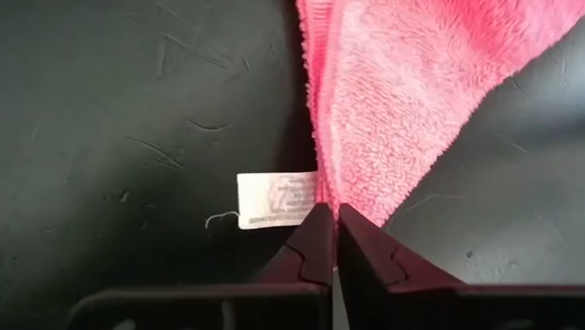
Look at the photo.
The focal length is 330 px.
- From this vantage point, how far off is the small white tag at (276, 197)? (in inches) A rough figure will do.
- 5in, roughly.
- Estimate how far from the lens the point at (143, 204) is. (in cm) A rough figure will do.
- That's 11cm.
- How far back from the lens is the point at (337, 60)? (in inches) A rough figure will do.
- 5in.
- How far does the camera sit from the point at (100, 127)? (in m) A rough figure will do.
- It's roughly 0.10m from the lens.
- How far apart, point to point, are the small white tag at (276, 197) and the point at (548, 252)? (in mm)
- Roughly 176mm.
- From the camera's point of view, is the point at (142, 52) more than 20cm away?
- nope
